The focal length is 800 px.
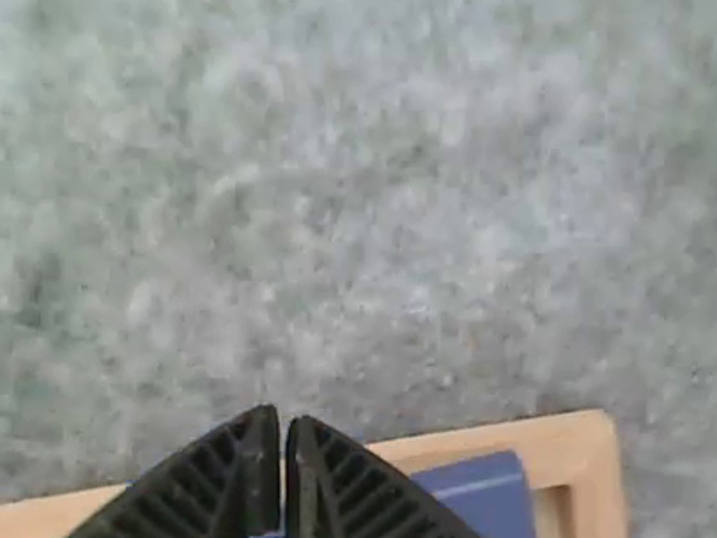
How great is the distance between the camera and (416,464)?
143mm

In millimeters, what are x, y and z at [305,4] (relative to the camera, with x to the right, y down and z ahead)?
(-9, -46, 141)

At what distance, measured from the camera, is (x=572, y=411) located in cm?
15.0

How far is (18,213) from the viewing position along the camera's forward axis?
0.139m

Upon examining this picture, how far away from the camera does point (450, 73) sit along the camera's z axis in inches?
5.67

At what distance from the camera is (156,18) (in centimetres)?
13.9

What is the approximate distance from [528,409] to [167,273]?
0.071 metres

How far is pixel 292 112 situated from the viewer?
14.2 centimetres

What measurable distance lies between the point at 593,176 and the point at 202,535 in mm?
94

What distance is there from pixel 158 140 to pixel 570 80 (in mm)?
74

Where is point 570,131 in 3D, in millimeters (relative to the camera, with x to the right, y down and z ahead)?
(38, -25, 147)

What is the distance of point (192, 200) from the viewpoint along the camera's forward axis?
0.141m

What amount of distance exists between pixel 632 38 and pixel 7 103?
0.361 ft

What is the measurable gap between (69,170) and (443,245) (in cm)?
6.7

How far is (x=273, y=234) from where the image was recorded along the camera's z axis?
14.3 centimetres

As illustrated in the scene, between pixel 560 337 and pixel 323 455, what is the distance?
5.6 cm

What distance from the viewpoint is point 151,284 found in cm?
14.2

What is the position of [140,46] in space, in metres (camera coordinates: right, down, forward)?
(-0.037, -0.038, 0.139)
